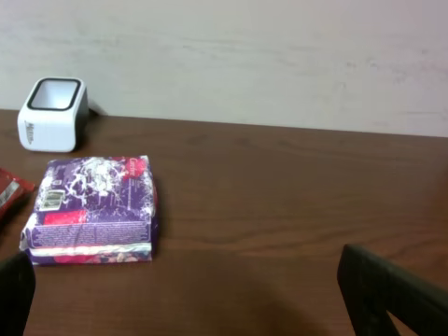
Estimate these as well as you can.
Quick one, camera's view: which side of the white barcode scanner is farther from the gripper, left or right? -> Left
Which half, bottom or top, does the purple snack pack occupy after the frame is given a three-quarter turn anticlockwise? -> Top
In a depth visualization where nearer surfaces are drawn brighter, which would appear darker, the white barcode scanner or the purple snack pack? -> The white barcode scanner
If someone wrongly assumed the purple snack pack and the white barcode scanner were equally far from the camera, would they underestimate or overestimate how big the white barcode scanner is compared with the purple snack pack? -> Underestimate
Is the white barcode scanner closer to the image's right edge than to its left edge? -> No
